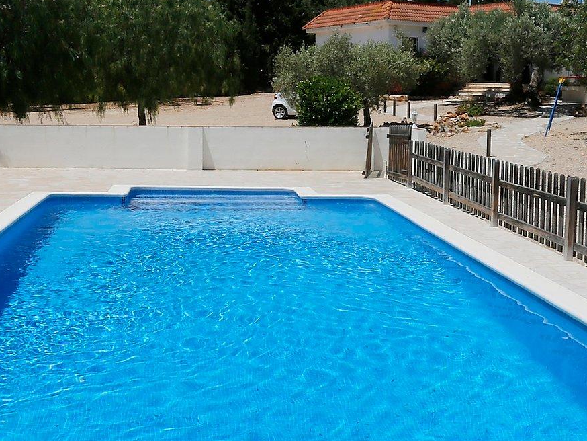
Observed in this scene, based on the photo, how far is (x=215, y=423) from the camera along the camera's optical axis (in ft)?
16.4

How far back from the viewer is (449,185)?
1229cm

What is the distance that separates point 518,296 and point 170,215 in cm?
613

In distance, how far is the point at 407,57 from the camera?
2718cm

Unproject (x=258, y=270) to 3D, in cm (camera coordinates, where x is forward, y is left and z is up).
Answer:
(875, 46, -60)

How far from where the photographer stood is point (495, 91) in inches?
1364

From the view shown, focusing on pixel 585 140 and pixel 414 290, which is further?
pixel 585 140

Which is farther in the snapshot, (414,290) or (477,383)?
(414,290)

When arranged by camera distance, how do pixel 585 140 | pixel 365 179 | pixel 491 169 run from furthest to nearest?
pixel 585 140
pixel 365 179
pixel 491 169

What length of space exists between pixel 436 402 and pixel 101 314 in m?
3.29

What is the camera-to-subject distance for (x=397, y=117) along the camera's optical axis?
89.4 feet

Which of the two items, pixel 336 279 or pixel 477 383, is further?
pixel 336 279

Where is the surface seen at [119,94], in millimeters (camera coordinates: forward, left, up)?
(22936, 5945, 4266)

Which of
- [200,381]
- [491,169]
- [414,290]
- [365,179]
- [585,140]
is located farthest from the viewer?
[585,140]

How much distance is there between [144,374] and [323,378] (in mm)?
1428

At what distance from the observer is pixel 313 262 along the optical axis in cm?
924

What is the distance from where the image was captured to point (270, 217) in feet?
39.1

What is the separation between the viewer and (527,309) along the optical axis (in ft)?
23.7

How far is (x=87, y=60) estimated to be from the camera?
21014 mm

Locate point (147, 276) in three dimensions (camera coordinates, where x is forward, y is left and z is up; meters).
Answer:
(8.32, 1.75, -0.66)

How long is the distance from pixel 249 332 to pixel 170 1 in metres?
18.7

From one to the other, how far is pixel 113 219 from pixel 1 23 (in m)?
11.1

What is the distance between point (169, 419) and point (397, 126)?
10963 mm
